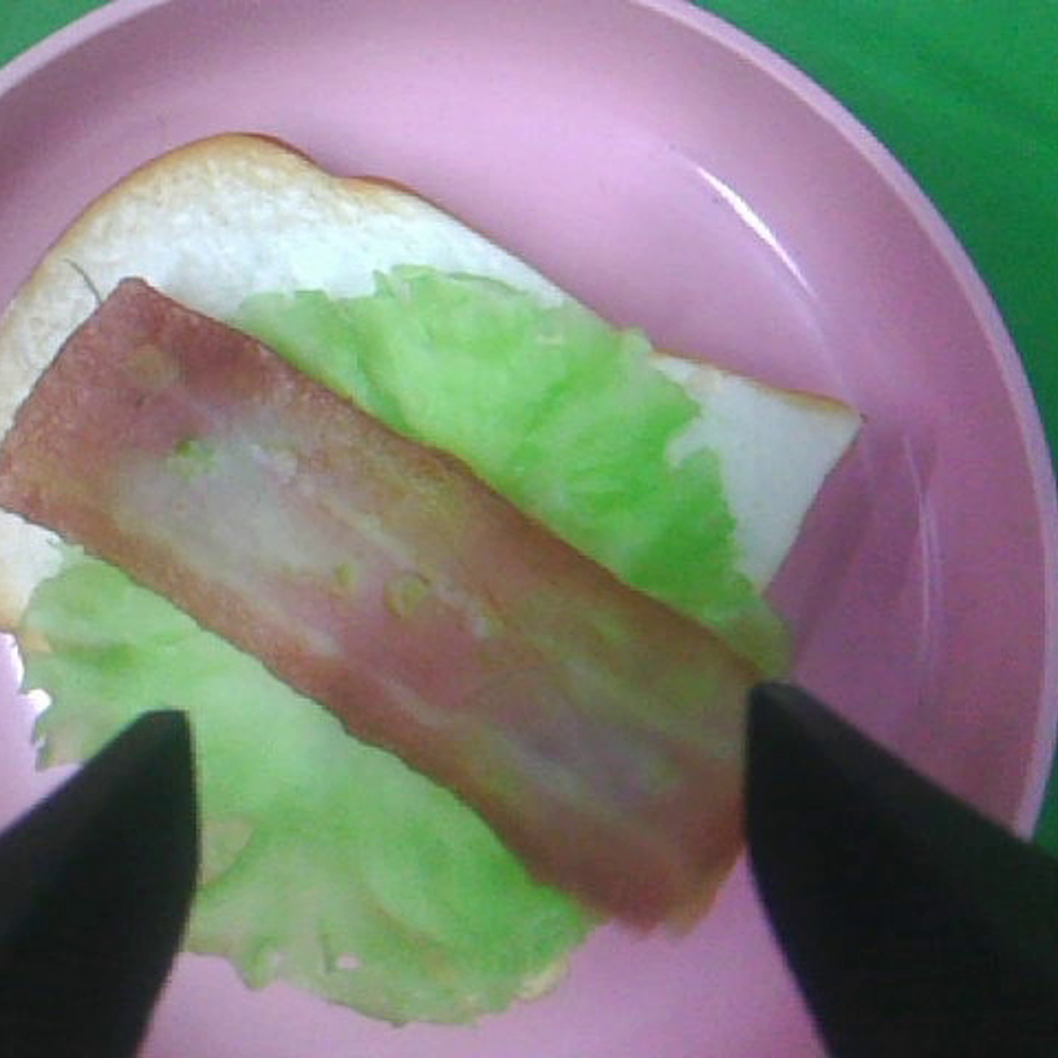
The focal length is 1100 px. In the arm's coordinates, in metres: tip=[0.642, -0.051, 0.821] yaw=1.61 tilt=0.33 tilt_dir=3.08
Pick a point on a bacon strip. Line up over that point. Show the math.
Bacon strip: pixel (318, 538)
Going straight down, the gripper lands at: (435, 676)
Gap right in the image: about -0.019 m
Gap up in the image: about 0.021 m
Image right, in the arm's axes = (cos(yaw), sin(yaw)) = (cos(1.61), sin(1.61)) = (-0.039, 0.999)
Image up, in the arm's axes = (-sin(yaw), cos(yaw)) = (-0.999, -0.039)
Move = gap right * image right + gap up * image up = -0.019 * (-0.039, 0.999) + 0.021 * (-0.999, -0.039) = (-0.020, -0.020) m
Target = tip + move = (0.642, -0.051) + (-0.020, -0.020) = (0.622, -0.071) m
Length of the move = sqrt((-0.020)^2 + (-0.020)^2) = 0.028 m
Lined up to begin with (within 0.02 m)? 0.028 >= 0.02, so no
